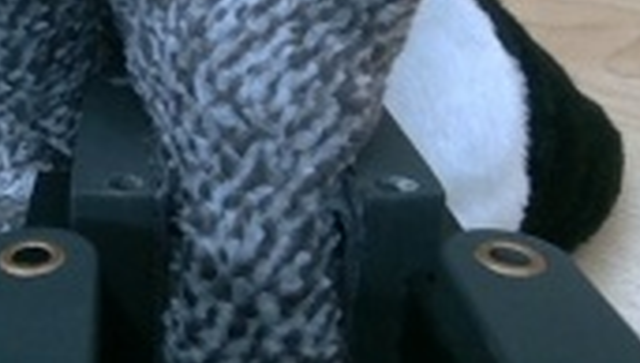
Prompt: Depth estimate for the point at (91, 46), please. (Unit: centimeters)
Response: 9.2cm or so.

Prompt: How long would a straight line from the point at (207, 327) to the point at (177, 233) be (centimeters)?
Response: It's about 0.9cm.

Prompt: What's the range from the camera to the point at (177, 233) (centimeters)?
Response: Estimated at 8.0cm.

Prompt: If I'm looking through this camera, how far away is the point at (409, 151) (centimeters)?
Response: Somewhere near 8.6cm.

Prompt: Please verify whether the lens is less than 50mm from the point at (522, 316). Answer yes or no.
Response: No

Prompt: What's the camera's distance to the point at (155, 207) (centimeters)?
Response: Roughly 7.6cm.

